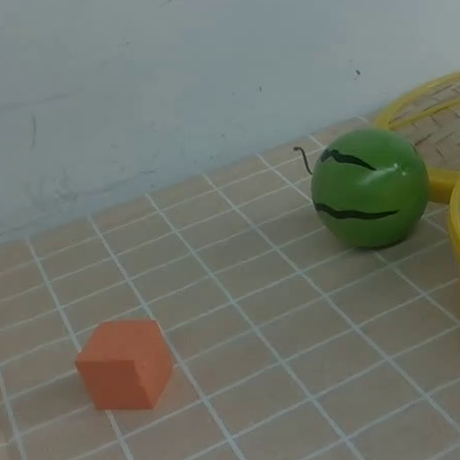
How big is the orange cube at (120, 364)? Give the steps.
Actual span ≈ 5.3 cm
Edge pixels: (75, 364), (172, 364)
Apparent span = 172 - 75 = 97 px
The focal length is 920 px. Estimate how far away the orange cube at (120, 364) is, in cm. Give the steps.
Distance from the camera = focal length · actual span / apparent span = 920 · 5.3 / 97 = 50.3 cm
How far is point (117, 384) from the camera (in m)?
0.50
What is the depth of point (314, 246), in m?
0.62
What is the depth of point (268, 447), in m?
0.46
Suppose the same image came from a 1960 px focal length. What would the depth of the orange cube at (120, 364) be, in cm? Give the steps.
Distance from the camera = focal length · actual span / apparent span = 1960 · 5.3 / 97 = 107.1 cm
